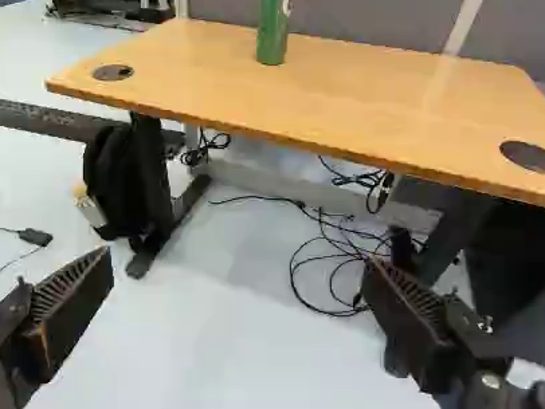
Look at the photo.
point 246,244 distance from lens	125 cm.
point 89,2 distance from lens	281 cm.
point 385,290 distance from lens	16 cm.
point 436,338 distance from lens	13 cm.
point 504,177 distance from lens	53 cm.
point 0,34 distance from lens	264 cm.
